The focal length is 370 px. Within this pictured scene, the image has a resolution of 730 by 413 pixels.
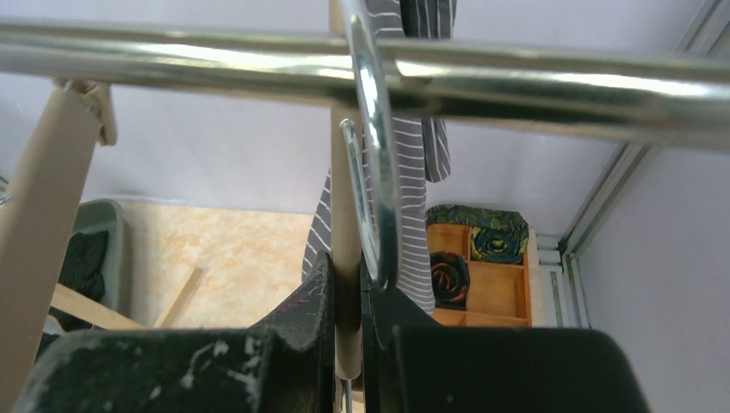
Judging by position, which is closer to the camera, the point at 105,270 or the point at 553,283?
the point at 553,283

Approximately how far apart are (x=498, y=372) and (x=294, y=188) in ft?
2.194

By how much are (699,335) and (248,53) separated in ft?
1.601

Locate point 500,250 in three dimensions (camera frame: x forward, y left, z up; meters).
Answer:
(0.590, -0.215, -0.066)

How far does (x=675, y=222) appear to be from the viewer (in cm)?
41.4

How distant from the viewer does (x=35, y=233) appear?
0.171 m

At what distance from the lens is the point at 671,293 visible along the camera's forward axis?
0.415m

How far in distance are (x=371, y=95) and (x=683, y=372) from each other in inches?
19.37

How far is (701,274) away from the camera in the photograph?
37.4cm

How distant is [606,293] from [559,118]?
585 mm

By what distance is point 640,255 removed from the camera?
18.80 inches

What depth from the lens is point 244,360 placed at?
0.105ft

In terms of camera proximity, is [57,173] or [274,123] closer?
[57,173]

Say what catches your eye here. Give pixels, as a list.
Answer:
- hook [374, 172]

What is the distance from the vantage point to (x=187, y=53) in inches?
3.96

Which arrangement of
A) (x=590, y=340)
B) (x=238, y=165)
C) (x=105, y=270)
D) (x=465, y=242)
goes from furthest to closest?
1. (x=105, y=270)
2. (x=238, y=165)
3. (x=465, y=242)
4. (x=590, y=340)

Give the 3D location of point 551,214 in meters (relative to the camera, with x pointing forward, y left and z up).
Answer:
(0.622, -0.313, -0.009)

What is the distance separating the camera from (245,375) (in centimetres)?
3.1
